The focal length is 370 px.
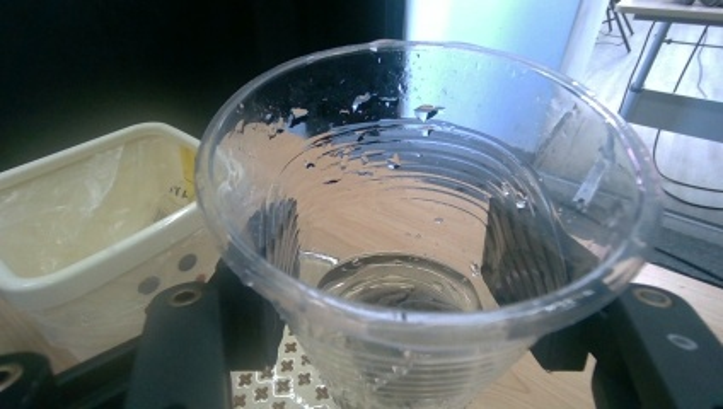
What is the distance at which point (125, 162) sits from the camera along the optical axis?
342mm

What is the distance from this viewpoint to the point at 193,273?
27.0cm

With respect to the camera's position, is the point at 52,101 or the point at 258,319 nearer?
the point at 258,319

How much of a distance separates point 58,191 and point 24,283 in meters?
0.14

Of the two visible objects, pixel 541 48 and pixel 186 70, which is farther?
pixel 541 48

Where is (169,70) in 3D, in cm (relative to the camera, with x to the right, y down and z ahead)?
(-62.6, -43.7, 120.6)

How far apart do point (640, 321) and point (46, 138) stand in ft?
4.30

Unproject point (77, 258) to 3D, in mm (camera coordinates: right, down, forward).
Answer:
(-243, 47, 316)

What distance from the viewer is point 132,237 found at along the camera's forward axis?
22.6cm

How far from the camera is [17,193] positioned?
11.47 inches

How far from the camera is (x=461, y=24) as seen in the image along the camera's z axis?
1662mm

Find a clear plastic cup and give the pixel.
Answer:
[427, 230]

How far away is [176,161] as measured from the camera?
0.35 meters

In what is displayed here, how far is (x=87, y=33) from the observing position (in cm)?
99.3

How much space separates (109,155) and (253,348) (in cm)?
34.0

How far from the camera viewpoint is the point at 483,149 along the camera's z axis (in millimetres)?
120

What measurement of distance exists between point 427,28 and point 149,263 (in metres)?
1.81
